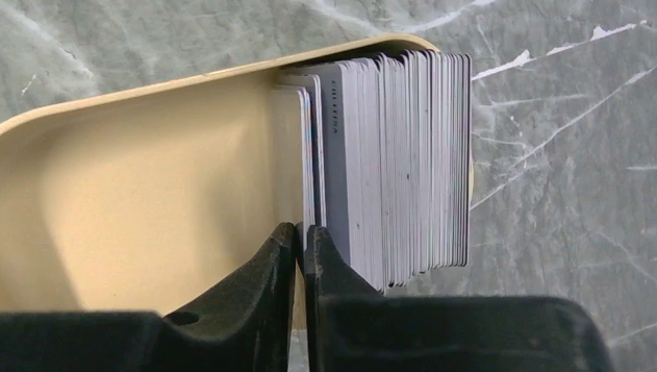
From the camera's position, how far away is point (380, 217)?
0.578ft

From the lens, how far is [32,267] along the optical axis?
0.534 ft

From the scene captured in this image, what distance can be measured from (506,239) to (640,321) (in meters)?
0.208

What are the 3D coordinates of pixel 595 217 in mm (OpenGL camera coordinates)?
(196, -23, -335)

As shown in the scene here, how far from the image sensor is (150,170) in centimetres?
17.7

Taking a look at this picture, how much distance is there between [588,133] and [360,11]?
19.9cm

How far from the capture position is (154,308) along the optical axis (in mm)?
188

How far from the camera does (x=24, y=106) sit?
0.155 m

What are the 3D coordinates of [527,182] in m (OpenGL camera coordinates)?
(0.127, 0.002, -0.291)

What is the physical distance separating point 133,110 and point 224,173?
44mm

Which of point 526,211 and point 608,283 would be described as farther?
point 608,283

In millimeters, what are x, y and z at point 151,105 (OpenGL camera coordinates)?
(-69, 31, -173)

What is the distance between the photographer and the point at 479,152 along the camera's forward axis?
26.6cm

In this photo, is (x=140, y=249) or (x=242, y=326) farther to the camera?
(x=140, y=249)

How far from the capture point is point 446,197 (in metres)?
0.191

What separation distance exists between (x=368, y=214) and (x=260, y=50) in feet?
0.275

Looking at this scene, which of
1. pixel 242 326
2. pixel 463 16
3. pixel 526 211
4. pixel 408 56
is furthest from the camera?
pixel 526 211

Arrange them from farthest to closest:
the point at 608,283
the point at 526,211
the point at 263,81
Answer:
the point at 608,283
the point at 526,211
the point at 263,81

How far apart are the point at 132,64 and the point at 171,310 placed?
10.2 centimetres

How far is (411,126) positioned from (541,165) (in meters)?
0.160

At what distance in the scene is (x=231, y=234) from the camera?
198 millimetres

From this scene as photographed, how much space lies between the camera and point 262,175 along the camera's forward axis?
200 mm

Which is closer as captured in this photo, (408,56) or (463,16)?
(408,56)
